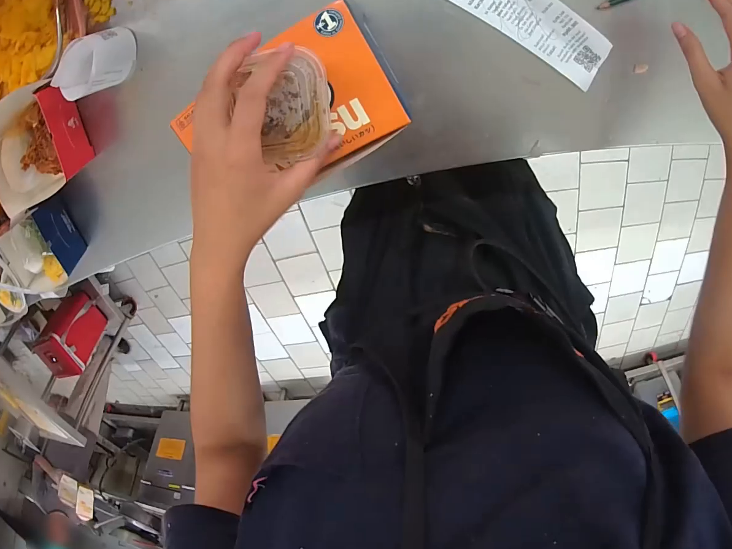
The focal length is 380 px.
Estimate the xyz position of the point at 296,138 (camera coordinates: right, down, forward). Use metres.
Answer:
(-0.049, -0.090, 0.239)

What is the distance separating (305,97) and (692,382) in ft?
1.25

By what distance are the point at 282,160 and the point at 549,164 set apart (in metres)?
1.20

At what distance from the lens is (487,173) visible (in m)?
0.51

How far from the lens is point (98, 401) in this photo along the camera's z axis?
73.38 inches

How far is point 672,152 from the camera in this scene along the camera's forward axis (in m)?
1.02

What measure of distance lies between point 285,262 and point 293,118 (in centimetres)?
135.5

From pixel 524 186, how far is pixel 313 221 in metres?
1.02

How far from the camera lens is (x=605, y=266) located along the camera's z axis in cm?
139.2

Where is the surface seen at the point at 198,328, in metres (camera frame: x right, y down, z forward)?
(-0.138, 0.041, 0.286)

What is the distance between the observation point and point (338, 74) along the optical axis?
0.25 m

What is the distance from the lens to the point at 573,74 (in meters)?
0.27

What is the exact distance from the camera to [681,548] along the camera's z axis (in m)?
0.10

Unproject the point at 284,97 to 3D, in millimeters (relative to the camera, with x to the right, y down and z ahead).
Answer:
(-56, -113, 221)

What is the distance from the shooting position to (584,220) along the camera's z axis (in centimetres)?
127.4

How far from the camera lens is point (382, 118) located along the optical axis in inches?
10.40
